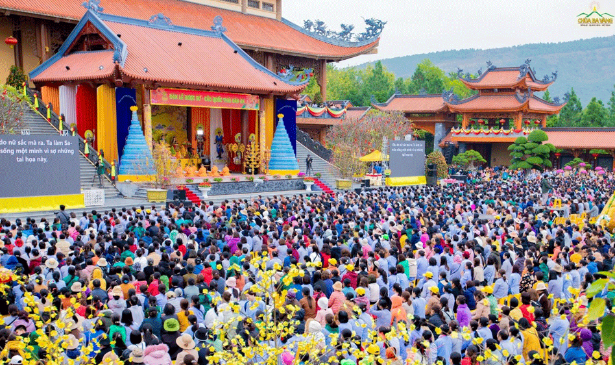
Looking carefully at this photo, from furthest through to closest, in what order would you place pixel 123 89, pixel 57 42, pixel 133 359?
pixel 57 42
pixel 123 89
pixel 133 359

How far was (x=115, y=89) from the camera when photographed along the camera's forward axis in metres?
24.0

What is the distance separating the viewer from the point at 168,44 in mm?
26856

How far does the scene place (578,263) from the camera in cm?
1053

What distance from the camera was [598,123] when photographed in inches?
1824

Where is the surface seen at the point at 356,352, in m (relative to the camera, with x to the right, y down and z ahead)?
(0.43, 1.51, 5.21)

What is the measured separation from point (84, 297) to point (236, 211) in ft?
26.5

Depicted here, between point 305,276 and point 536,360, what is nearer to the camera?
point 536,360

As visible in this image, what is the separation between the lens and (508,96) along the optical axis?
43.0 metres

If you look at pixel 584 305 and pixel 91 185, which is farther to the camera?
pixel 91 185

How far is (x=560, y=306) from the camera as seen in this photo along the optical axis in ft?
29.1

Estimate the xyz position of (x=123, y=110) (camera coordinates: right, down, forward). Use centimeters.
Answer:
(-755, -294, 2408)

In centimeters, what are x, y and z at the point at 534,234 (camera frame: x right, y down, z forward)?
(501, 115, 1293)

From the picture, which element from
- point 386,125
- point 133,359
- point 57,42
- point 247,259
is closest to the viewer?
point 133,359

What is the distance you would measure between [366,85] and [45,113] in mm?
49218

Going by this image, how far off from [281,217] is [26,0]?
18.4 metres

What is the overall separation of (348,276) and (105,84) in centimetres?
1764

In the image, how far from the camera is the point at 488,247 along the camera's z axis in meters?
12.1

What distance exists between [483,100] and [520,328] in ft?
128

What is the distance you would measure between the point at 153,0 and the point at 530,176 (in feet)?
78.3

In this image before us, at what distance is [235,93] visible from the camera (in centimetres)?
2692

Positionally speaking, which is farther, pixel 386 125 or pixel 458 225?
pixel 386 125

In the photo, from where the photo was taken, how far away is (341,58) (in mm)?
38058
